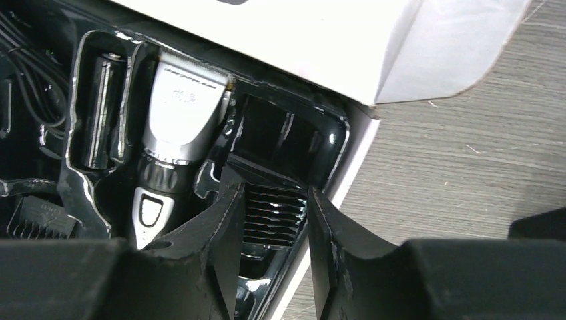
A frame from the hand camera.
Operator: Would shoving the hair clipper @ <177, 127> rightward bring it closer to the middle of the picture?
Robot: yes
Operator: Nudge the open lid @ <321, 40> a little leftward in the picture: are the hair clipper @ <177, 127> and the open lid @ <321, 40> then further apart or closer together?
Robot: closer together
